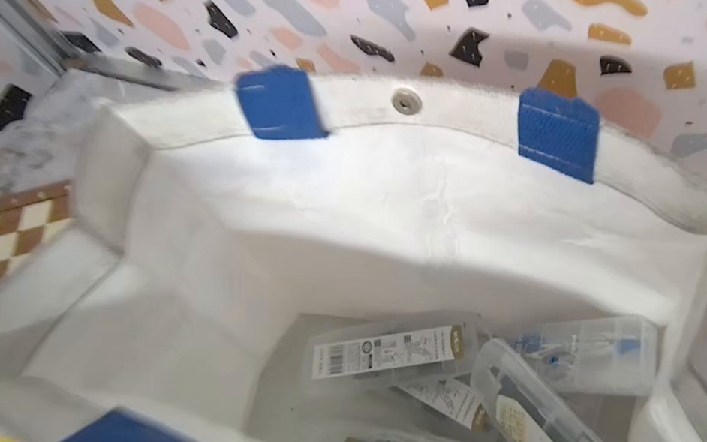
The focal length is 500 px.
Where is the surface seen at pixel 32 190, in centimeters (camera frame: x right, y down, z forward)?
(-29.5, -3.0, 57.5)

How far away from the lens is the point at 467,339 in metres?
0.384

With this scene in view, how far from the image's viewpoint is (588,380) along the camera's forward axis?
0.298m

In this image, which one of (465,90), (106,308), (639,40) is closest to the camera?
(465,90)

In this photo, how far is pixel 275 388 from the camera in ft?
1.433

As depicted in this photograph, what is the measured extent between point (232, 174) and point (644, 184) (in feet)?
0.722

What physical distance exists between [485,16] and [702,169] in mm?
235

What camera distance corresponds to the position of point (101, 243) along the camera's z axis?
0.846 feet

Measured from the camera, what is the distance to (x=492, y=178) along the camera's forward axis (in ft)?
0.845

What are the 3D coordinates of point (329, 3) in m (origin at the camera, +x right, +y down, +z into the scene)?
(-0.016, -0.179, 0.454)

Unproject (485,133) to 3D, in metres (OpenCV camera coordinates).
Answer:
(0.065, -0.040, 0.238)

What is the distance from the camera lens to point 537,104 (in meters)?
0.207

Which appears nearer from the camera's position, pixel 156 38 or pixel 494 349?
pixel 494 349

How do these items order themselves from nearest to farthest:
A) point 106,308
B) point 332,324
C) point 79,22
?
point 106,308 < point 332,324 < point 79,22

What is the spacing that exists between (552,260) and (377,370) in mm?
172

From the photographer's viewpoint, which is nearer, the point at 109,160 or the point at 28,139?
the point at 109,160

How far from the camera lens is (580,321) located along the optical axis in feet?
1.040

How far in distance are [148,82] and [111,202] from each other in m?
0.445

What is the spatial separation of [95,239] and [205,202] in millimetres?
79

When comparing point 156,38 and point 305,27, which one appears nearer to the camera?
point 305,27

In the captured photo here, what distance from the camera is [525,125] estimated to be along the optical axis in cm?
21.8

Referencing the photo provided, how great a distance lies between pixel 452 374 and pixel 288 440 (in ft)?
0.434

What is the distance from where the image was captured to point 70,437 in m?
0.209
